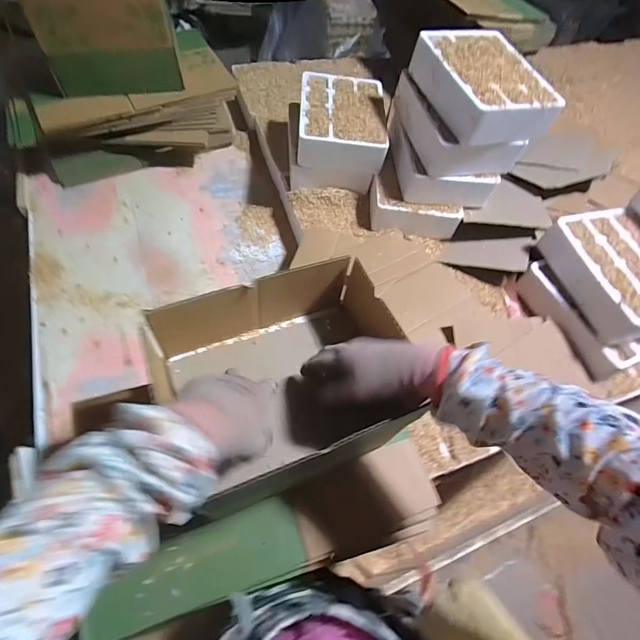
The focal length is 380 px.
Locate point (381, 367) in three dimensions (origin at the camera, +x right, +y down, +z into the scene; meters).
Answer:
(0.057, 0.044, 0.353)

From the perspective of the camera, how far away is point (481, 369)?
12.64 inches

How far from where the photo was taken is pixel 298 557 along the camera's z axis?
46.3 centimetres

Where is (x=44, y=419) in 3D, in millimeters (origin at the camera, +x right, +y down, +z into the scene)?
(-458, 165, 640)

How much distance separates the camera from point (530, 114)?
0.670 m

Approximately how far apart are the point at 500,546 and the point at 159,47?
1871 millimetres

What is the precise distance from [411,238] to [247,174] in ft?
1.547

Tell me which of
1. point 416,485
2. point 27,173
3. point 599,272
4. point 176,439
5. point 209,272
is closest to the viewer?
point 176,439

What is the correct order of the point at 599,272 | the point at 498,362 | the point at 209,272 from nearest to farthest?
1. the point at 498,362
2. the point at 599,272
3. the point at 209,272

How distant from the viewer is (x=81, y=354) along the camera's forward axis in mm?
705

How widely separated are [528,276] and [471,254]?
123mm

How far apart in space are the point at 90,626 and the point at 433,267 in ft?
2.509

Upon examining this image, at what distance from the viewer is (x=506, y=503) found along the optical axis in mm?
806

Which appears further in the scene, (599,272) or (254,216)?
(254,216)

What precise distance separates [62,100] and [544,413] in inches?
42.81

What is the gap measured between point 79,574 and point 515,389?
320mm

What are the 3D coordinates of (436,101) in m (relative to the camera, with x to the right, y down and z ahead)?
(0.223, -0.417, 0.735)

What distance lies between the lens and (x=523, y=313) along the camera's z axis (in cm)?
78.2

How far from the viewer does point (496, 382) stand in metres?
0.314

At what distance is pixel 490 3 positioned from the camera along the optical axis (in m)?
1.081

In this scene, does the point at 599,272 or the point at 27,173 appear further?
the point at 27,173

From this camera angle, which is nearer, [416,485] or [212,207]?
[416,485]

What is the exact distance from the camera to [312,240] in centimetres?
81.2
